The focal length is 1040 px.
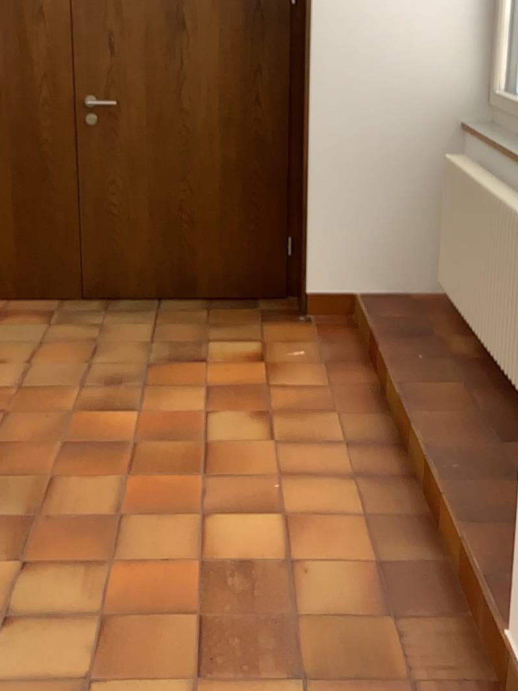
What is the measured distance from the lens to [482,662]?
259 cm

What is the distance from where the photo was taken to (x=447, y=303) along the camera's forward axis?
4745 mm

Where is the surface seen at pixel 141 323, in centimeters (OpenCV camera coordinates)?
(-55, -11, 489)

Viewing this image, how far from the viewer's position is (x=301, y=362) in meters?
4.44

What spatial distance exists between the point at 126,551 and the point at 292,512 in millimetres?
539

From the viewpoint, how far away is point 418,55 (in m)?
4.64

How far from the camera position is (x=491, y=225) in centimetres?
399

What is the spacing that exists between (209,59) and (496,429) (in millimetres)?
2294

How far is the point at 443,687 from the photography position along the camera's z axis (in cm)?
251

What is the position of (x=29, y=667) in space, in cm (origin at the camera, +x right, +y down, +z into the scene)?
(-54, 75, 254)

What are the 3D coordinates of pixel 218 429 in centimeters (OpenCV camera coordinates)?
(-14, 30, 381)

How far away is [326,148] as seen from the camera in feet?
15.6

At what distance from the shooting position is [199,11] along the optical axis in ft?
15.7

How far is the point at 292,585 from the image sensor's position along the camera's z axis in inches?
114
